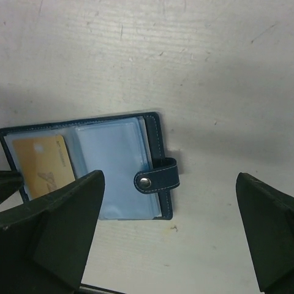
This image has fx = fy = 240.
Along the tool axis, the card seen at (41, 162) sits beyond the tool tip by 5.1 cm.
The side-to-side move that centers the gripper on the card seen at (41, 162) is 12.2 cm left.
